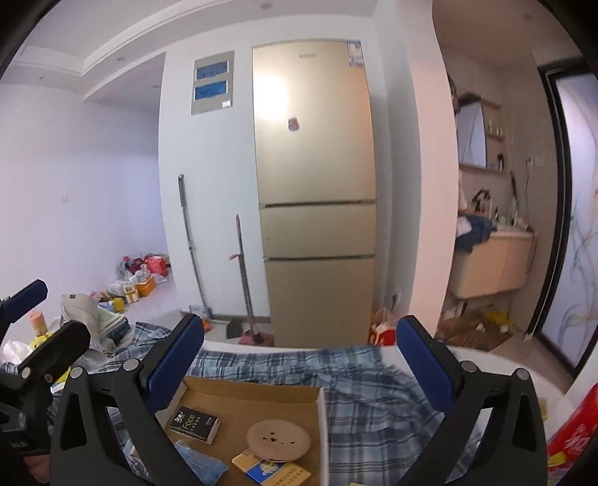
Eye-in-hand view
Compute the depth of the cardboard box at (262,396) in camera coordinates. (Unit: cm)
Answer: Maybe 30.6 centimetres.
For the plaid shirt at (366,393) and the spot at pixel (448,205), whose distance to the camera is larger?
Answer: Farther: the spot at pixel (448,205)
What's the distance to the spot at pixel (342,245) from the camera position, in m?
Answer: 1.020 metres or so.
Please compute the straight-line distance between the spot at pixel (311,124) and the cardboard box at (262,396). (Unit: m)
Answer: 0.967 metres
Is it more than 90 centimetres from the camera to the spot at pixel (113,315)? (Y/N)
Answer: N
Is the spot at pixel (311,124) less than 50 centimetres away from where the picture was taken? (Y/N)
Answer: N
